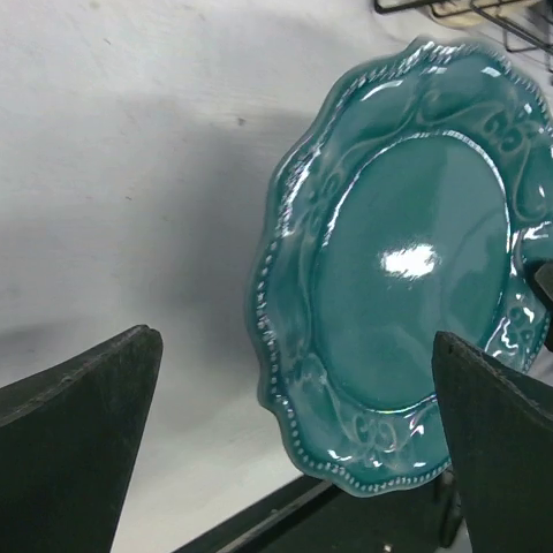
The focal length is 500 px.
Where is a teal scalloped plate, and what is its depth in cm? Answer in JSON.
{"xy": [416, 204], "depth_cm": 21.9}
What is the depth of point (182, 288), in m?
0.247
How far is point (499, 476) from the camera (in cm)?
9.3
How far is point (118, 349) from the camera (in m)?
0.119
